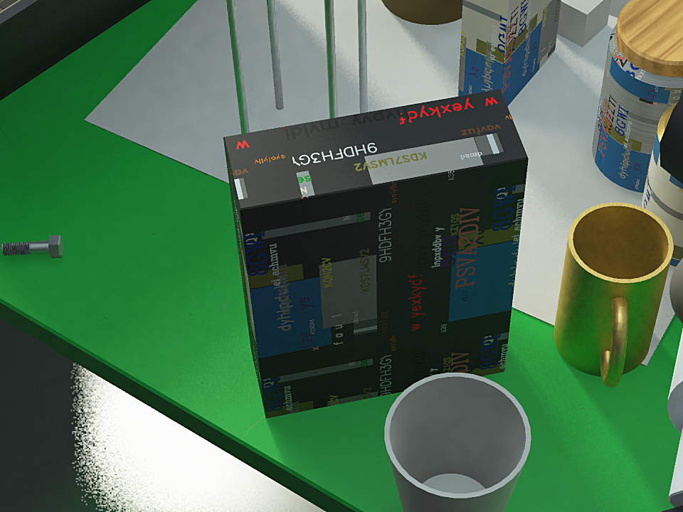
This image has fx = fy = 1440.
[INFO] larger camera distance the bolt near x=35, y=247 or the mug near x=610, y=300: The bolt.
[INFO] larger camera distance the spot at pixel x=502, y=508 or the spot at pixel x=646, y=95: The spot at pixel x=646, y=95.
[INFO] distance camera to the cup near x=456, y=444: 36.1 inches.
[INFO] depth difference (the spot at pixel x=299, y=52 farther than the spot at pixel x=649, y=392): 8.4 inches.
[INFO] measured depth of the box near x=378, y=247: 33.6 inches.
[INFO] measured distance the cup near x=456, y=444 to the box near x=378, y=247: 5.9 inches.
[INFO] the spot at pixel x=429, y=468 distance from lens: 36.6 inches.
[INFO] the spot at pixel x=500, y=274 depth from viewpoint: 35.5 inches.
